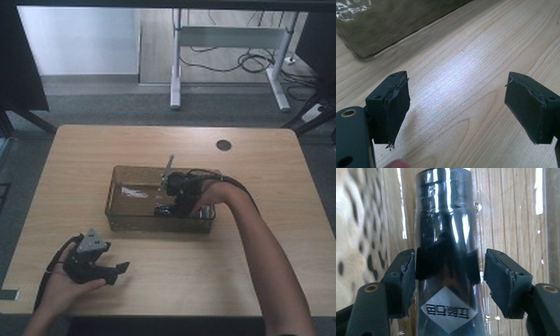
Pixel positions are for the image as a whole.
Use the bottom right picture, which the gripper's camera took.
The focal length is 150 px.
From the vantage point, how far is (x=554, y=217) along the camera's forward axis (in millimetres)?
130

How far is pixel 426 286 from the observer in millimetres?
84

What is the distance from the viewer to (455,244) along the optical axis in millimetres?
81

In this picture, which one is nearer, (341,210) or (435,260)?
(435,260)

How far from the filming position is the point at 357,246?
123 millimetres

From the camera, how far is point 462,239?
81mm

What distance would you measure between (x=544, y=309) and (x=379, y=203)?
0.127 metres

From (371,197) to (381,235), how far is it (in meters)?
0.032

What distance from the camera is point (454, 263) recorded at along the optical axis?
8.1 cm

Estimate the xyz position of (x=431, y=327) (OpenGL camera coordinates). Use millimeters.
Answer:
(-9, -42, -84)

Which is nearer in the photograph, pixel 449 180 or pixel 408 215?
pixel 449 180

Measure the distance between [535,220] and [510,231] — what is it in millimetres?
22

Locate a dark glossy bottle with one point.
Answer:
(447, 228)

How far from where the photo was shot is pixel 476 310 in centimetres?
8.4

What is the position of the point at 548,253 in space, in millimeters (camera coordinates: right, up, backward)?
(83, -1, -132)

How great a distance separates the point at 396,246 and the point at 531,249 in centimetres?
11.3

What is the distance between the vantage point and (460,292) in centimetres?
8.1
